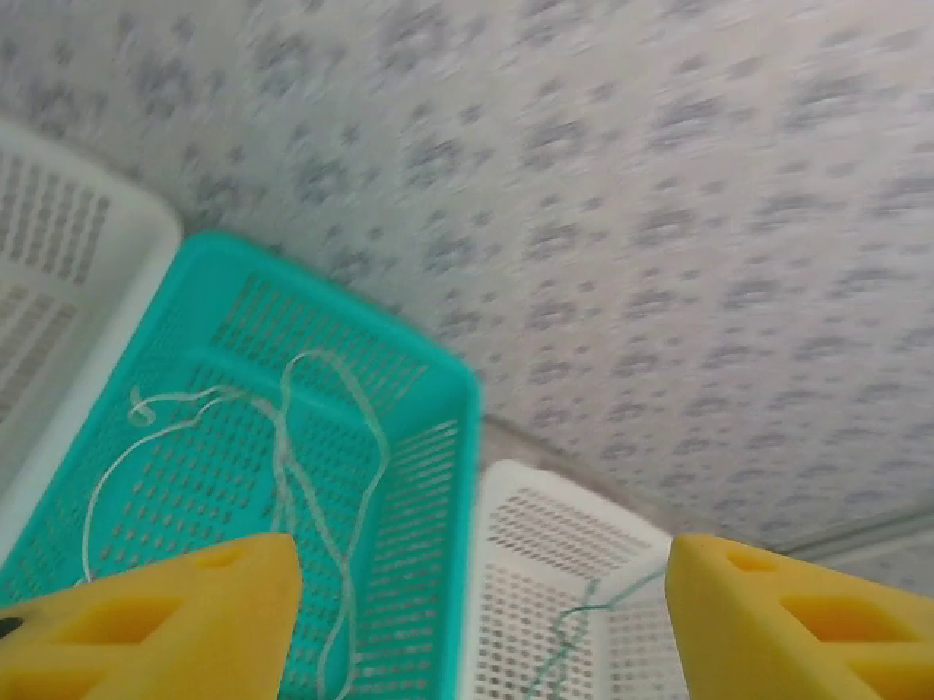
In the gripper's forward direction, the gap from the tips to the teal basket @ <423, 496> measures 11.7 inches.
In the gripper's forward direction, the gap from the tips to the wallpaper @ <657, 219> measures 14.8 inches.
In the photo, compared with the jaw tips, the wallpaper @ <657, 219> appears higher.
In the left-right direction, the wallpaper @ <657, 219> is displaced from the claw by 5.4 inches to the right.
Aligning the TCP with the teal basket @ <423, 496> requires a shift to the left.
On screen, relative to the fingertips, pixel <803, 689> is lower.
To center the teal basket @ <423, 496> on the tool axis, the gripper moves 1.8 inches to the left and 9.2 inches down.
